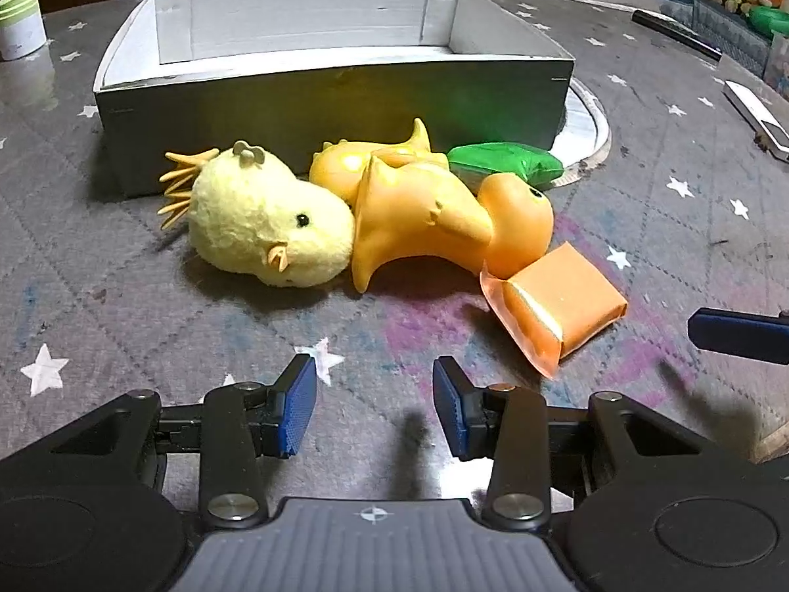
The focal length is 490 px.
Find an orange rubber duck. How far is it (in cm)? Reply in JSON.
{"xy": [426, 214], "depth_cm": 19.7}
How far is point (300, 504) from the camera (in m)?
0.062
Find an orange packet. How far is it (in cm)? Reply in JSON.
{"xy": [560, 306], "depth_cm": 19.6}
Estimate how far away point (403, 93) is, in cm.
25.3
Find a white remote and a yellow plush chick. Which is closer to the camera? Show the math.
White remote: at (764, 122), depth ≈ 39.9 cm
Yellow plush chick: at (268, 227), depth ≈ 19.2 cm
Compare the depths: 19.2 < 39.9
Closer to the camera: yellow plush chick
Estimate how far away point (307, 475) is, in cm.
16.1
